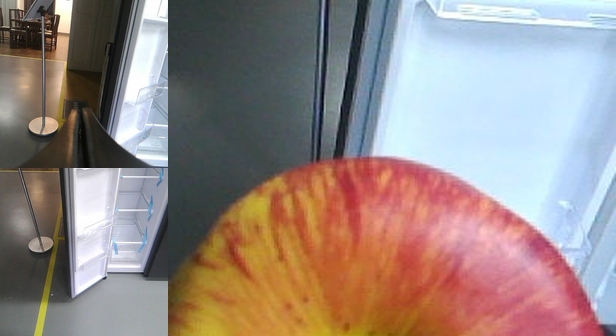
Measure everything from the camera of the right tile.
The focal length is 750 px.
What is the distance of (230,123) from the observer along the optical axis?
2.375 m

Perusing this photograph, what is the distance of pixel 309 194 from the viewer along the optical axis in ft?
0.330

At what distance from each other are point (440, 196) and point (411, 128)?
0.754 metres

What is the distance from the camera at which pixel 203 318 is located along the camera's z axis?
0.304 feet

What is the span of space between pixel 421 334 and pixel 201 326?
0.090ft

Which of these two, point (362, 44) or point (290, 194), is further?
point (362, 44)

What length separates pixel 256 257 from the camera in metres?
0.096

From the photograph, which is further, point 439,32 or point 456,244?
point 439,32

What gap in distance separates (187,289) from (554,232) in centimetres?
93.9

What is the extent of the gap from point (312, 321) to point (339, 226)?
13 mm

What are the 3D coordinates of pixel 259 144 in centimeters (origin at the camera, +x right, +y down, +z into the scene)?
(-41.3, -7.3, 231.3)

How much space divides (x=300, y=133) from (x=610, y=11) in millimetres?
1692

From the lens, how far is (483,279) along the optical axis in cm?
9.6

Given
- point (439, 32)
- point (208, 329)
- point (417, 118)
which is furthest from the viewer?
point (417, 118)

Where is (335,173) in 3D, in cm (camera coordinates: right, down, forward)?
(-0.8, 0.1, 10.4)

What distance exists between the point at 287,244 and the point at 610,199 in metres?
0.916

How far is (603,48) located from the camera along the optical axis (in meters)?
0.848

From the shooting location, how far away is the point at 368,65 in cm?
80.6

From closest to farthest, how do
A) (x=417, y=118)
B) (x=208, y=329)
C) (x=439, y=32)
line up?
(x=208, y=329) → (x=439, y=32) → (x=417, y=118)

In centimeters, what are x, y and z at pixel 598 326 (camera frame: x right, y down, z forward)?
(2.9, 2.2, 10.4)

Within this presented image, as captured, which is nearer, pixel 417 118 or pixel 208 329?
pixel 208 329

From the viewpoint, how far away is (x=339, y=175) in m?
0.103

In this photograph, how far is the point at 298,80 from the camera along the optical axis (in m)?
2.651
